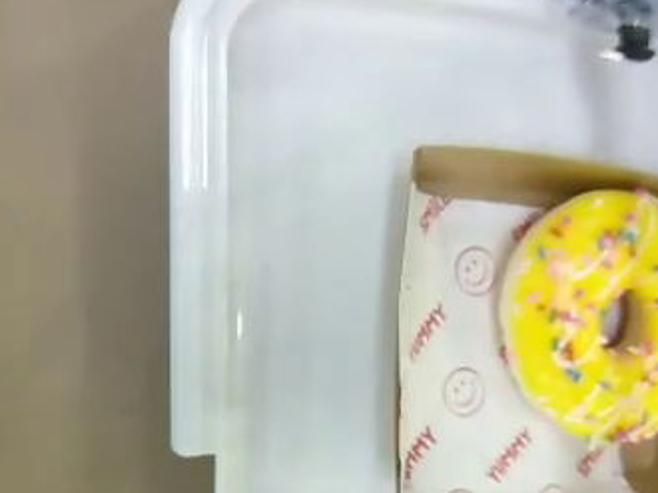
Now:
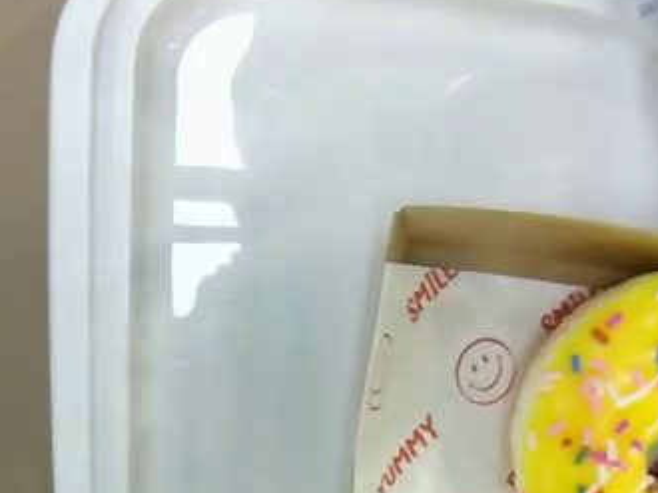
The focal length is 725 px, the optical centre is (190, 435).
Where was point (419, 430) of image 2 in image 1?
[433, 313]
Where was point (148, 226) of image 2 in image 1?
[236, 170]
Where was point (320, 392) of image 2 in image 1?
[360, 289]
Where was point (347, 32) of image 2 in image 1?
[369, 34]
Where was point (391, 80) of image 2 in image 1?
[399, 67]
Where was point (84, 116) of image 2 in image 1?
[197, 88]
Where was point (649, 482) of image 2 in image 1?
[603, 341]
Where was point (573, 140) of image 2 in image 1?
[525, 105]
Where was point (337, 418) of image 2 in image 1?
[373, 308]
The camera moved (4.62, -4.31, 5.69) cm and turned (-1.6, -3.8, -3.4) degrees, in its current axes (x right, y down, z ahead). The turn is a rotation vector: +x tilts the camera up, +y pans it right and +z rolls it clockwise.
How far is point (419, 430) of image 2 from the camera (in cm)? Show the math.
Match in image 1: (433, 313)
Lens distortion: too large to triangulate
Depth ≈ 18.5 cm
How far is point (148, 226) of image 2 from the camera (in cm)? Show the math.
Match in image 1: (236, 170)
Lens distortion: too large to triangulate
Depth ≈ 17.2 cm
